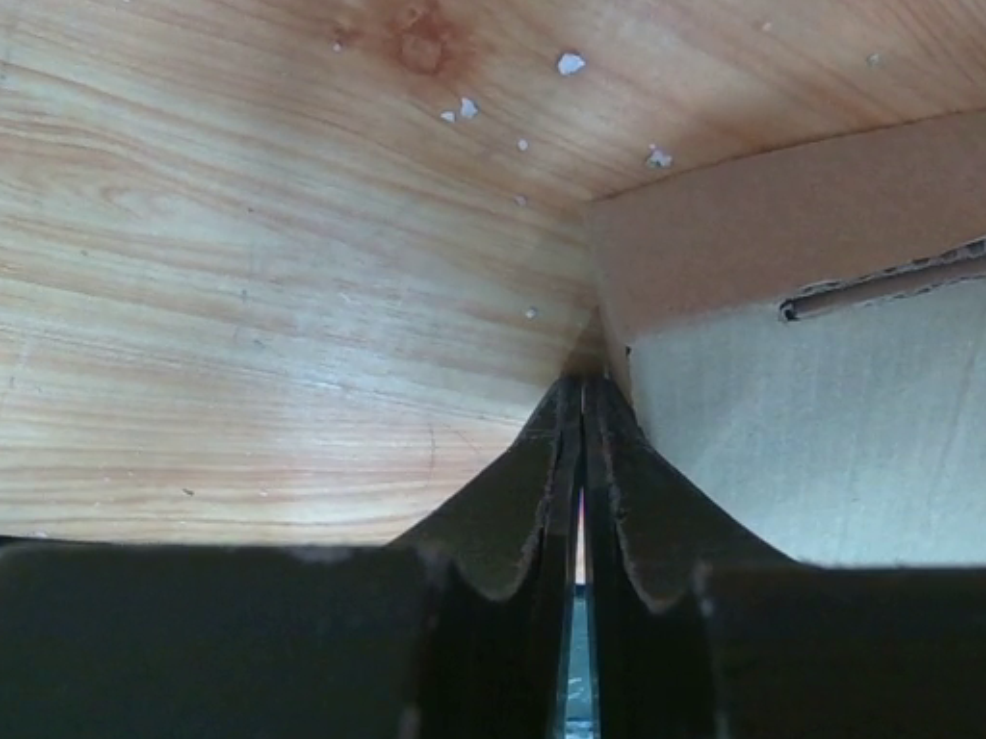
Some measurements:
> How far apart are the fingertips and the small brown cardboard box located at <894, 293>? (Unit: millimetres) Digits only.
62
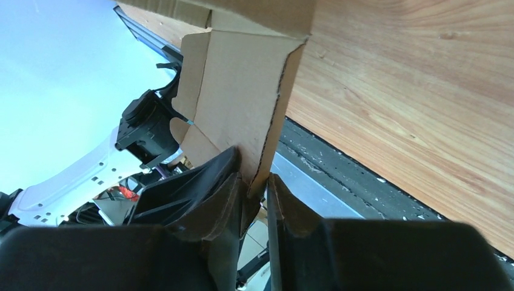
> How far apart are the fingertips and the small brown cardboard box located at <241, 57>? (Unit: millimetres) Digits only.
70
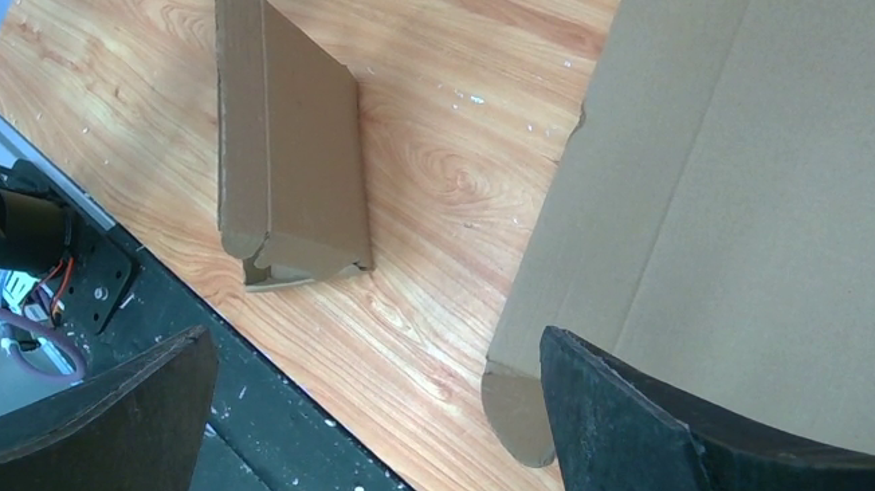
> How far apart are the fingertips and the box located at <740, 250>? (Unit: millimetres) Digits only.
220
